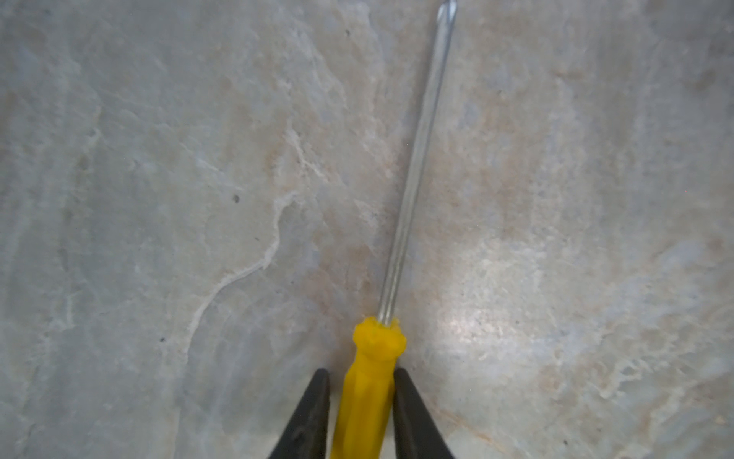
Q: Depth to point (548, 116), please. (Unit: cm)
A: 8.3 cm.
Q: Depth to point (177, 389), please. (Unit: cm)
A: 9.9 cm.
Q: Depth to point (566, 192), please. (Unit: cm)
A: 8.6 cm.
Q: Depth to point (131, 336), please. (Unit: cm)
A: 9.6 cm.
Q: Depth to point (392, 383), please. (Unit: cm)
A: 8.6 cm.
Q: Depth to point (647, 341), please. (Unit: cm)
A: 9.3 cm.
